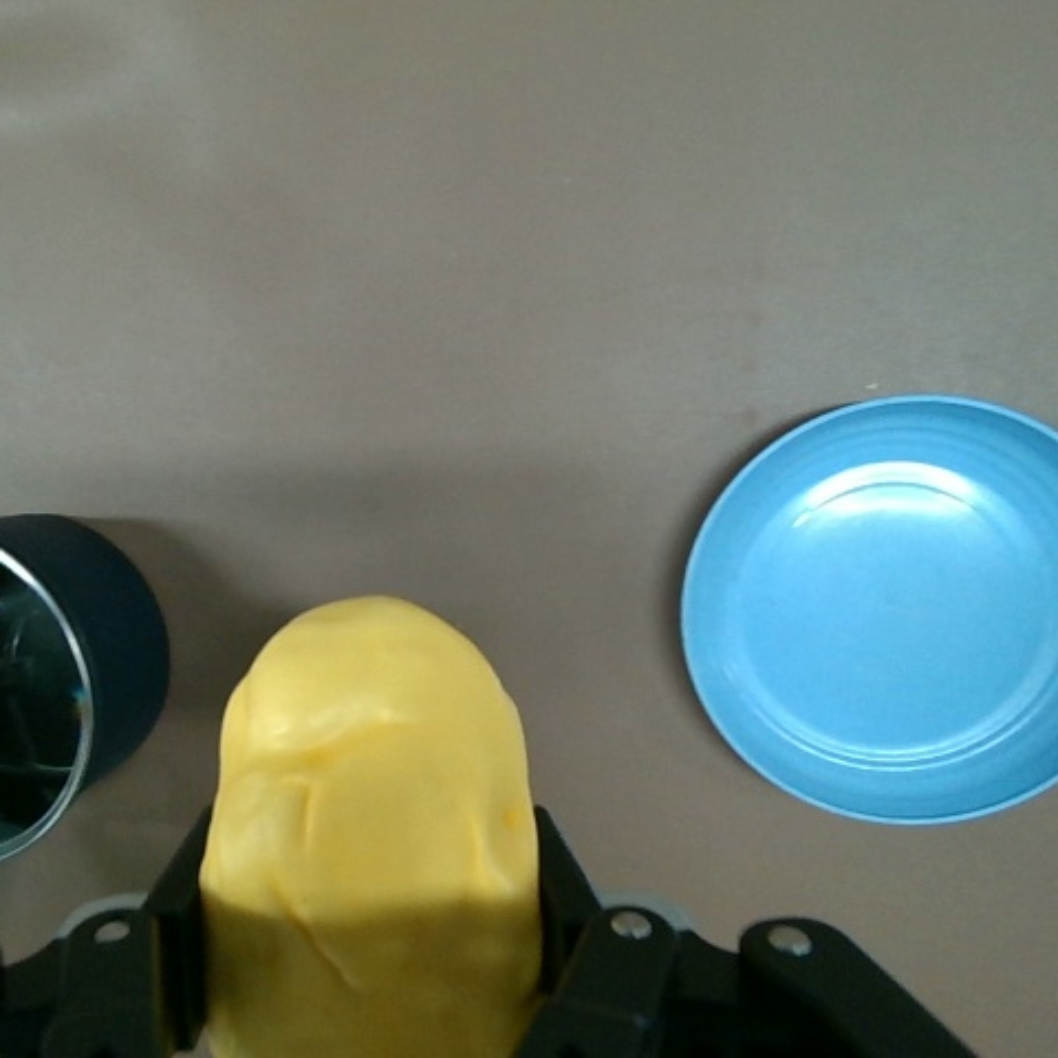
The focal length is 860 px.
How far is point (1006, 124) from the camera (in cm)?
37.2
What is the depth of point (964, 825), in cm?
40.7
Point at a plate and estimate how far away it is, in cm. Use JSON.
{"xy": [907, 622], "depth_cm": 39.6}
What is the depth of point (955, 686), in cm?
39.4
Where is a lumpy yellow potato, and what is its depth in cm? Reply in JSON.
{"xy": [369, 871], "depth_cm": 11.9}
